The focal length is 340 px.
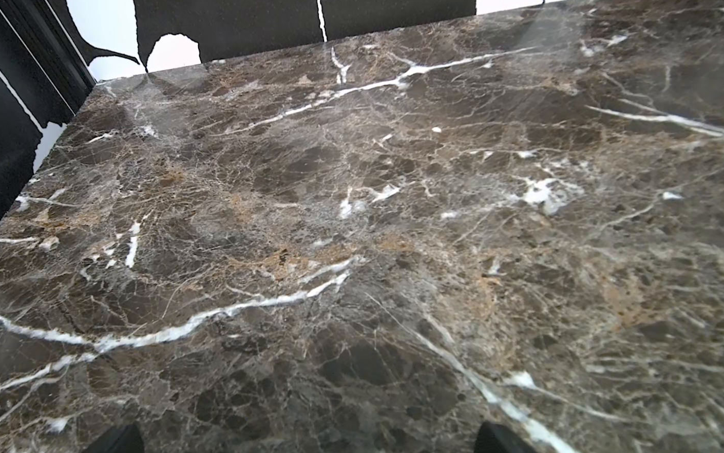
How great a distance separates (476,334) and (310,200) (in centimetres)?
12.6

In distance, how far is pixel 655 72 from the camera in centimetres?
30.0

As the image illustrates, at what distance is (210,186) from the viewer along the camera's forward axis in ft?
0.815

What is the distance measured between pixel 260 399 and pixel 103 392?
8.4 cm

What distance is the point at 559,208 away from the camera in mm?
220

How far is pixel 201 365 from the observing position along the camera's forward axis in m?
0.164

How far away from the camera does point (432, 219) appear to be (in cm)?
21.9

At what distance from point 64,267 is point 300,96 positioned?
0.229m

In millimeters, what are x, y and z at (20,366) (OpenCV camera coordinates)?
(-192, 74, 163)

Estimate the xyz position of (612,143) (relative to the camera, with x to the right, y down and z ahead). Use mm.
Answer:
(157, -49, 254)

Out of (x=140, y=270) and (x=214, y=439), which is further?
(x=140, y=270)

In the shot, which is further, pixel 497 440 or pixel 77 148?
pixel 77 148

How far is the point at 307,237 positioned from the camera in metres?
0.214

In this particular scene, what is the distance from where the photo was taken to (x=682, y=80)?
0.292 meters

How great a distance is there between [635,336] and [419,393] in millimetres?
98

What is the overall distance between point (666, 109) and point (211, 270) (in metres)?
0.317

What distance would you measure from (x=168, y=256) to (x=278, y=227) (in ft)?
0.242

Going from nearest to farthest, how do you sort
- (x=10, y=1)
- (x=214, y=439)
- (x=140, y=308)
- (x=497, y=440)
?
(x=497, y=440), (x=214, y=439), (x=140, y=308), (x=10, y=1)

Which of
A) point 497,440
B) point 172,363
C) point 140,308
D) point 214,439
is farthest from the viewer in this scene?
point 140,308

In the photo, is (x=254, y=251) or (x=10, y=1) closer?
(x=254, y=251)

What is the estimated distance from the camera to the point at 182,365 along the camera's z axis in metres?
0.163

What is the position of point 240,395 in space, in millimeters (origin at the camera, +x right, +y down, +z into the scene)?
(-58, 76, 155)

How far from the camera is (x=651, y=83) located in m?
0.292
